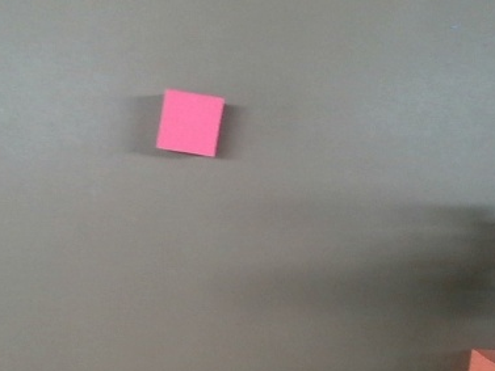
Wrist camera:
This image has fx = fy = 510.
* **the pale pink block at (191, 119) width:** 6 centimeters.
